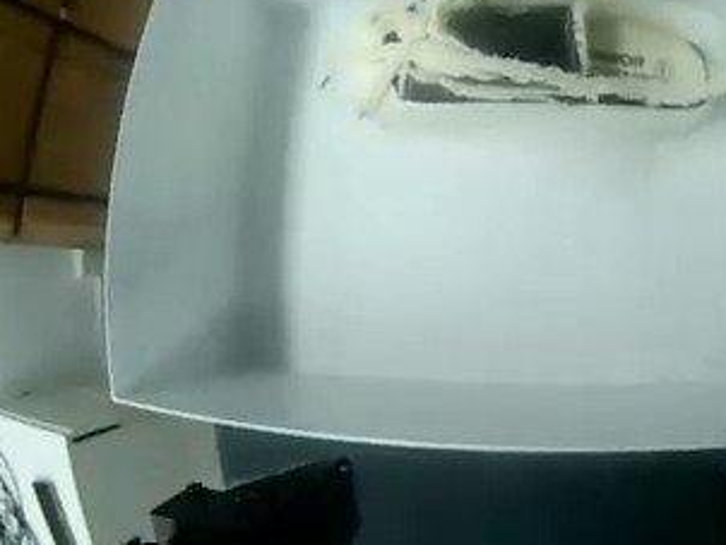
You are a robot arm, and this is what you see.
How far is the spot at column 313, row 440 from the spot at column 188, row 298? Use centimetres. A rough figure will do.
around 14 cm
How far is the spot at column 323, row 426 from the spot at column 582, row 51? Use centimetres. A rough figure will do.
around 24 cm
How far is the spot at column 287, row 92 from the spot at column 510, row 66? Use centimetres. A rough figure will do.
around 21 cm
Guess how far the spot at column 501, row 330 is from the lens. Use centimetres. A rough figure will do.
around 33 cm
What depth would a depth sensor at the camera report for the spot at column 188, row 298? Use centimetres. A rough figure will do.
around 34 cm
